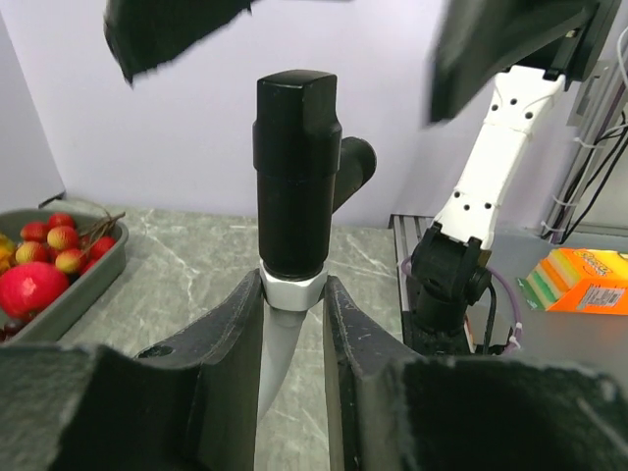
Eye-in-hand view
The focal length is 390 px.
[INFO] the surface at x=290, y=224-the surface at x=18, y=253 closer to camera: the surface at x=290, y=224
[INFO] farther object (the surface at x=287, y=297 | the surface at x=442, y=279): the surface at x=442, y=279
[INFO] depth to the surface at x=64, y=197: 85.0 cm
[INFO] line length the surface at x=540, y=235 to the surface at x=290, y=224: 75.8 cm
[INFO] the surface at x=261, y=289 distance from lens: 13.0 cm
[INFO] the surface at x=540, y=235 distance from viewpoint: 72.8 cm
